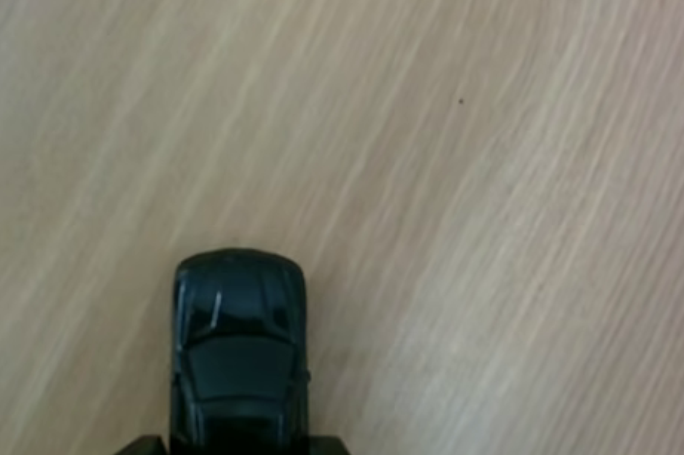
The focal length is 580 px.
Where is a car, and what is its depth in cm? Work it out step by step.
Pixel: (238, 359)
Edges: (171, 423), (307, 423)
Size in pixels = 307 − 171 = 136 px
Actual size ≈ 2.6 cm
Distance = focal length × actual size / size in pixels = 580 × 2.6 / 136 = 11.1 cm
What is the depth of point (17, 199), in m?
0.12
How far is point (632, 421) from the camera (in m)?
0.14
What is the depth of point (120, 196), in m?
0.13
